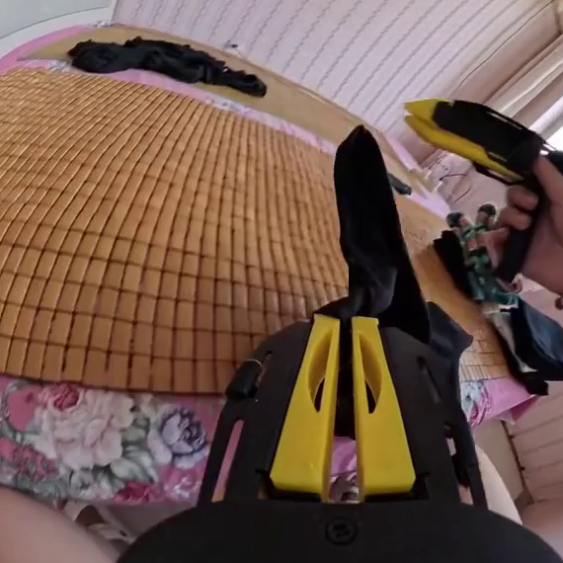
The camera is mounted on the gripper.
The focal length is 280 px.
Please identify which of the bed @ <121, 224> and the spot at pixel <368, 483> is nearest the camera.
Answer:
spot at pixel <368, 483>
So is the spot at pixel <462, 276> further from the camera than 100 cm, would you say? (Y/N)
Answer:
N.
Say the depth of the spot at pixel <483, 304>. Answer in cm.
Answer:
71.8
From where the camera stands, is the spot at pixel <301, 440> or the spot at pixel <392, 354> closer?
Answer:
spot at pixel <301, 440>
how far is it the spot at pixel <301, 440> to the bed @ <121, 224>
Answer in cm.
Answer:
37.4
